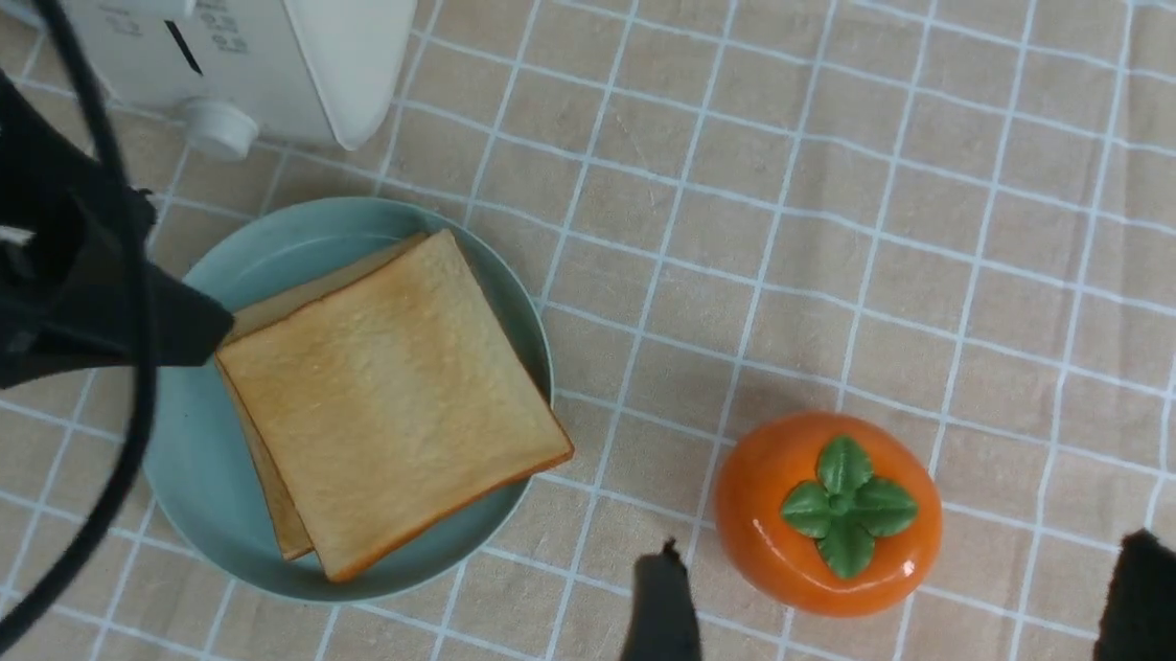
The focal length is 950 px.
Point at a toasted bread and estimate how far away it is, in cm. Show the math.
Location: (402, 416)
Endpoints: (278, 468), (510, 344)
Apparent span = √((510 - 278)² + (468 - 344)²) = 263 px
Real span ≈ 11.1 cm
Depth = focal length · real span / apparent span = 950 · 11.1 / 263 = 40.1 cm
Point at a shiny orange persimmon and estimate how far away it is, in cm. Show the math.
Location: (769, 466)
Endpoints: (717, 491), (940, 536)
Apparent span = √((940 - 717)² + (536 - 491)²) = 227 px
Real span ≈ 8.6 cm
Depth = focal length · real span / apparent span = 950 · 8.6 / 227 = 36.0 cm
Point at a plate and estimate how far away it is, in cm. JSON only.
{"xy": [319, 233], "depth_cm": 44.7}
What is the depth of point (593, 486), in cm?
42.6
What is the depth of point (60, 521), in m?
0.430
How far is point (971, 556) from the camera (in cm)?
41.6
